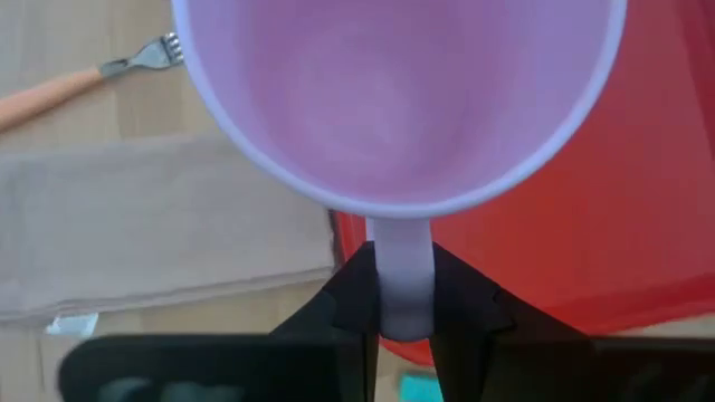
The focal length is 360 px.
How far does point x=259, y=246 lie from the point of view of this shot? I need it in m. Answer: The depth is 0.250 m.
Using depth, how far is point x=541, y=279 from point x=656, y=229? I need it in m. Answer: My estimate is 0.108 m.
How far apart, point to point, are point x=158, y=248 and point x=330, y=214? I need it in m. Answer: My estimate is 0.119 m.
